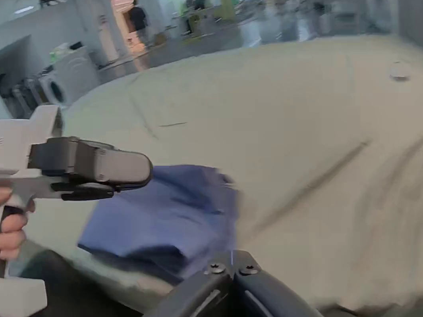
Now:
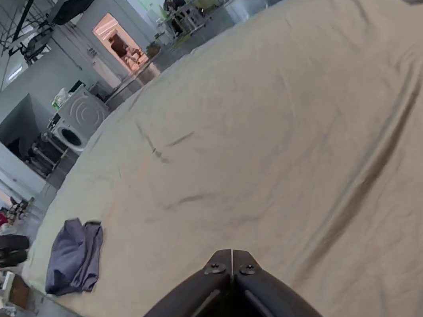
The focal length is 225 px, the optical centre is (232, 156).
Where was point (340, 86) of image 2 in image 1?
[311, 123]
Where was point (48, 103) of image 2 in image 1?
[45, 51]
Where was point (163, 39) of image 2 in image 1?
[172, 33]
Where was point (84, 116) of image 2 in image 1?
[75, 76]
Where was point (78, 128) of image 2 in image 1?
[66, 86]
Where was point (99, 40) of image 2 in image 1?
[113, 10]
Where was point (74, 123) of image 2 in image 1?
[63, 80]
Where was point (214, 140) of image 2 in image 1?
[201, 133]
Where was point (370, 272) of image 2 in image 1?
[296, 245]
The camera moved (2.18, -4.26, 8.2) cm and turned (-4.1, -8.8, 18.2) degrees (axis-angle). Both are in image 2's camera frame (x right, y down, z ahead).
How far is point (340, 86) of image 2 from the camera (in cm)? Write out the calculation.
Match in image 1: (311, 123)
Lens distortion: too large to triangulate
Depth by eye ≈ 30.1 cm
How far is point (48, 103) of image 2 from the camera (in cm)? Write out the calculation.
Match in image 1: (45, 51)
Lens distortion: too large to triangulate
Depth by eye ≈ 546.6 cm
